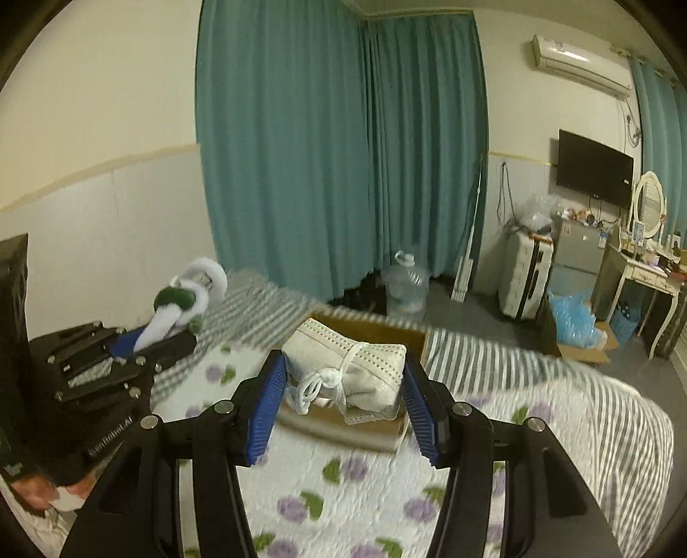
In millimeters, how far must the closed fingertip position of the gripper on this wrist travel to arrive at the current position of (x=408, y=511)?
309

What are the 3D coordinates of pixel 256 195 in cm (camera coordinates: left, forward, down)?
(37.6, 107.4, -41.1)

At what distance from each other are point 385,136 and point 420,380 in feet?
7.138

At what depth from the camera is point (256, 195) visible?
3.523 feet

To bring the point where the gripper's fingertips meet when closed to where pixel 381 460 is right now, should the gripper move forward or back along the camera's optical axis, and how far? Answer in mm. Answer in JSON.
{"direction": "forward", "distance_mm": 204}

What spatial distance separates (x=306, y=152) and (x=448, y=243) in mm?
1364

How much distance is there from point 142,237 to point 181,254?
0.162 metres

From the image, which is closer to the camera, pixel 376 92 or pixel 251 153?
pixel 251 153

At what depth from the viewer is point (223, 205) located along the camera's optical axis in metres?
0.920

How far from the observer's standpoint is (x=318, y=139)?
1.333 meters

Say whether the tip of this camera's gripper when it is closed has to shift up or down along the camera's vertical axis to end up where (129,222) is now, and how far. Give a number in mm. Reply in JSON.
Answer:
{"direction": "up", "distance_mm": 225}

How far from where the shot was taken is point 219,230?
34.91 inches

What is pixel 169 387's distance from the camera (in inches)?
17.06

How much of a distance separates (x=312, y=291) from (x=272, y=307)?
35.84 inches

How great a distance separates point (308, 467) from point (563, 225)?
1.758 metres

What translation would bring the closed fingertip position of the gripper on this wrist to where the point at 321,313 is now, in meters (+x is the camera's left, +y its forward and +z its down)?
(0.040, 0.355, 0.009)

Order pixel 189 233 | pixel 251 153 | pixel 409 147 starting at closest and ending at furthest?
pixel 189 233
pixel 251 153
pixel 409 147

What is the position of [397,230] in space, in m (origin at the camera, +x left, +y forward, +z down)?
(-0.465, 2.186, -0.495)

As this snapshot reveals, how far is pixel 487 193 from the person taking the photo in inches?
65.79

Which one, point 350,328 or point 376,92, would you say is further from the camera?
point 376,92

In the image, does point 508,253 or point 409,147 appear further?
point 409,147

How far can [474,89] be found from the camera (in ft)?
4.548

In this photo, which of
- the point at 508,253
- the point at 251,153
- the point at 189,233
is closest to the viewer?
the point at 189,233

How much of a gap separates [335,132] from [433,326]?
4.568 ft

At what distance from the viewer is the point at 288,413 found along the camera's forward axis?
1.186 ft

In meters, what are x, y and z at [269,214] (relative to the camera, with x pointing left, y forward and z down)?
(0.337, 1.168, -0.342)

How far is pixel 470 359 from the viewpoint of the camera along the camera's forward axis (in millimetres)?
462
